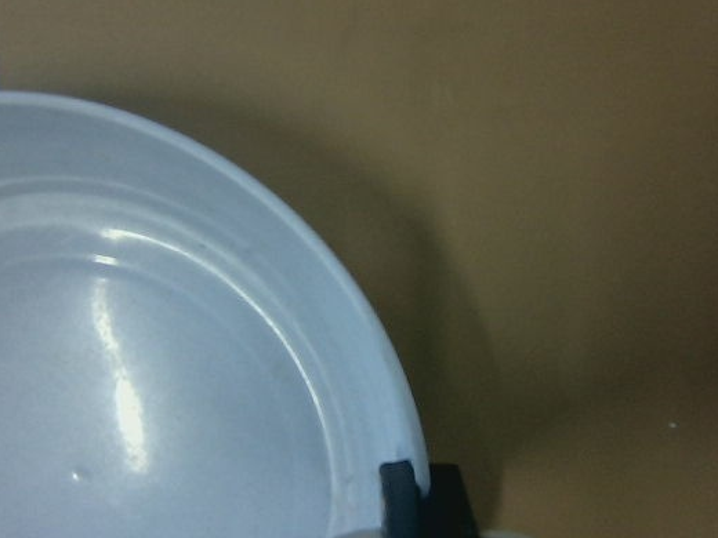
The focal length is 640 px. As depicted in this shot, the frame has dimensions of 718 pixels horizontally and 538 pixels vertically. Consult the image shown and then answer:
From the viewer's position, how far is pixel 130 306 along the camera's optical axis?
0.531ft

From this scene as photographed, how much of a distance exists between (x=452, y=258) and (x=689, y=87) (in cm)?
7.0

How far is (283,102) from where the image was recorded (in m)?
0.16

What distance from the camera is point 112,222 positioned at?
15.7 cm

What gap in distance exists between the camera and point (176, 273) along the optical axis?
0.16 meters

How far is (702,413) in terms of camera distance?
16.5 centimetres

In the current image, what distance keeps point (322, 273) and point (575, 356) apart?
0.07 m

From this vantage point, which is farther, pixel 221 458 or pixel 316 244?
pixel 221 458

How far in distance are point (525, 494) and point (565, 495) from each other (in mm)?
11

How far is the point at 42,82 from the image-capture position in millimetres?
165

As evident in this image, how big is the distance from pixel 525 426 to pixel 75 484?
4.79 inches

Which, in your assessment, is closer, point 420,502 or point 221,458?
point 420,502

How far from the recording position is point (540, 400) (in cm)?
16.9

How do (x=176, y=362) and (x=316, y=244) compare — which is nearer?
(x=316, y=244)

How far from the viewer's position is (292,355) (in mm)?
159

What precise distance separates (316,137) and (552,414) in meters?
0.10

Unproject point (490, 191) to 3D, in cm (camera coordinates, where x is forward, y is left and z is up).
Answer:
(16.0, -3.3, 2.0)

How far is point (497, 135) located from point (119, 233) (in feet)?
0.31

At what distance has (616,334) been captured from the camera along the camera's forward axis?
0.537ft

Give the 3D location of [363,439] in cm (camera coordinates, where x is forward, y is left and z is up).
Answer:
(15.7, -0.1, -4.2)

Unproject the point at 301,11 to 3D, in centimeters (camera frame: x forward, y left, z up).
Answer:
(15.7, 1.4, 6.2)
